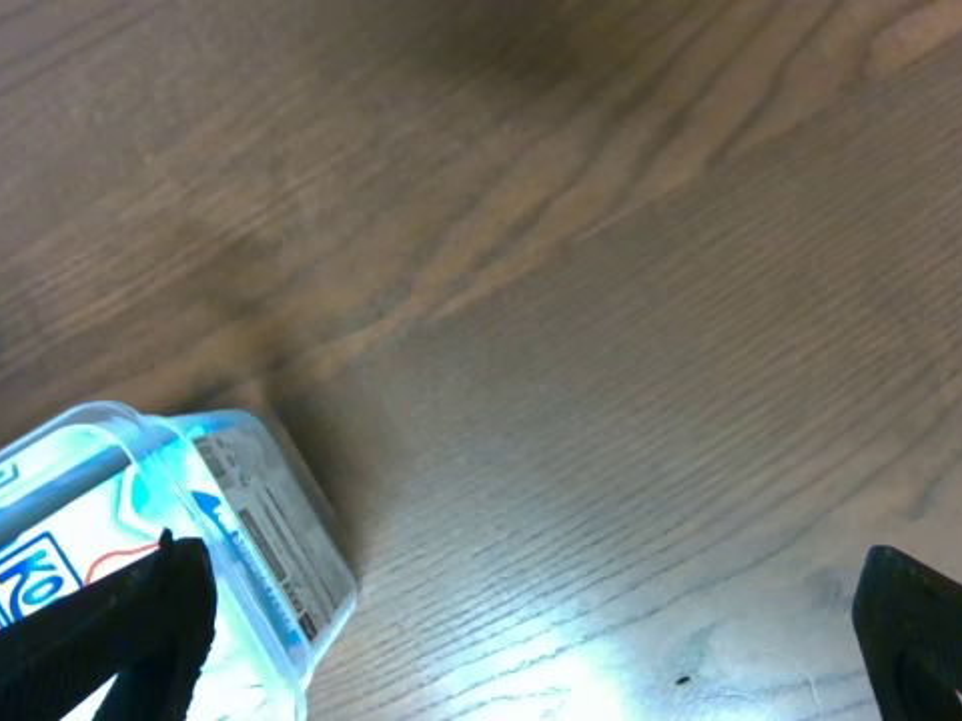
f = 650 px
how far ahead along the gripper direction is the container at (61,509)
6.1in.
Should the end effector go left or right so it's aligned with the container?
Left.
